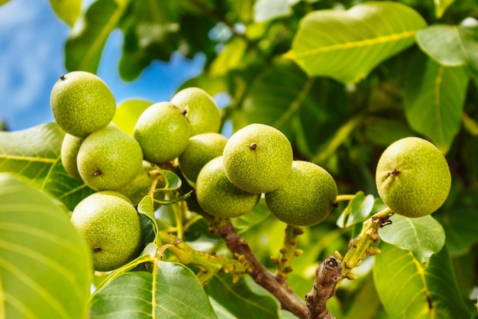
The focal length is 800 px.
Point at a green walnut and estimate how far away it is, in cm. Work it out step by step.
Pixel: (413, 177)
Edges: (402, 138), (423, 215)
Span in the image = sqrt((423 - 402)^2 + (215 - 138)^2) = 80 px
Real span ≈ 4.5 cm
Distance from the camera = focal length * real span / span in the image = 800 * 4.5 / 80 = 45.0 cm
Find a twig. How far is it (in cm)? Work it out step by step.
Pixel: (201, 258)
Edges: (161, 241), (244, 273)
Span in the image = sqrt((244 - 161)^2 + (273 - 241)^2) = 89 px
Real span ≈ 5.4 cm
Distance from the camera = focal length * real span / span in the image = 800 * 5.4 / 89 = 48.5 cm
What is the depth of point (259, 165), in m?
0.46
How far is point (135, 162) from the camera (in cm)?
49.8
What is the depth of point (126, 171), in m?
0.49
